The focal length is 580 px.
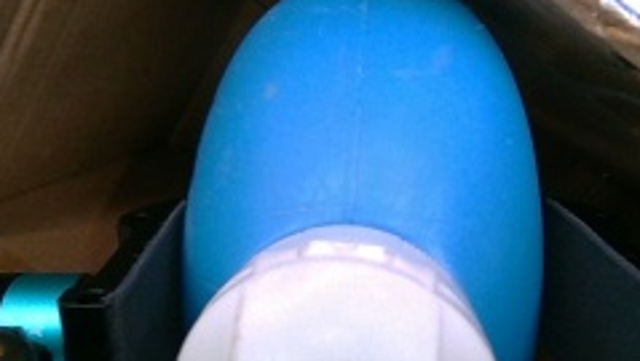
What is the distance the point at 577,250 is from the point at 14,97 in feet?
0.338

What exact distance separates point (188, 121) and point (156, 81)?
0.058 metres

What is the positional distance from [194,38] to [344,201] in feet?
0.467

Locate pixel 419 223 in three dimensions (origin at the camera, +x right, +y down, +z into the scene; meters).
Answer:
(0.013, 0.006, 0.076)

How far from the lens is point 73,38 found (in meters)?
0.119

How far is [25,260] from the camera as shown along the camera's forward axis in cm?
12.3

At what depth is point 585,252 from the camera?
0.087 meters

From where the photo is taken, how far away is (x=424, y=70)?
8.6cm

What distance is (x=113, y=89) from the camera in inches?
6.17

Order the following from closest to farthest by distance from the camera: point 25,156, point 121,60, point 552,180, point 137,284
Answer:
1. point 137,284
2. point 25,156
3. point 121,60
4. point 552,180

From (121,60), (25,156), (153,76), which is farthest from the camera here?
(153,76)

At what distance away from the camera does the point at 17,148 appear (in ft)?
0.406

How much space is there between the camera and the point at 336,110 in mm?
82

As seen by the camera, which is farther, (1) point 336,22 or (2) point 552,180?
(2) point 552,180

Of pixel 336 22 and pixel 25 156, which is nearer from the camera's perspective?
pixel 336 22

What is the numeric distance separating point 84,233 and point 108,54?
4.6 cm

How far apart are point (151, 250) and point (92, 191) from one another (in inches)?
3.90

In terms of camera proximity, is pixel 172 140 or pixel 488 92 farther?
pixel 172 140

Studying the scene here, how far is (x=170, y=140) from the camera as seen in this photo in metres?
0.243

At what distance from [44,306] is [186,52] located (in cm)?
14.0

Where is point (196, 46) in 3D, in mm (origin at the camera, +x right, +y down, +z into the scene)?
(-43, -47, 209)

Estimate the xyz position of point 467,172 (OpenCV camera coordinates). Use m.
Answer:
(0.020, -0.001, 0.081)

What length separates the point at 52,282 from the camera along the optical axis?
7.7 centimetres
